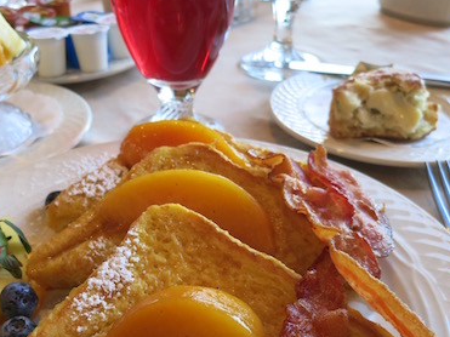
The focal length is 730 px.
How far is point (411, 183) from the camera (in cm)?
36.9
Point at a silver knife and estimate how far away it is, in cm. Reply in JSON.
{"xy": [429, 80], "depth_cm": 43.5}
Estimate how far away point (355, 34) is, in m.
0.541
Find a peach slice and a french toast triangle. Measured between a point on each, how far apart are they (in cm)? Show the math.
Peach slice: pixel (195, 199), depth ≈ 30.2 cm
French toast triangle: pixel (138, 279), depth ≈ 27.8 cm
Difference across the image ≈ 3.8 cm
Depth difference = 30.2 - 27.8 = 2.4 cm
Distance = sqrt(difference across the image^2 + depth difference^2) = sqrt(3.8^2 + 2.4^2) = 4.5 cm
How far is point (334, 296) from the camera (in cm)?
26.6
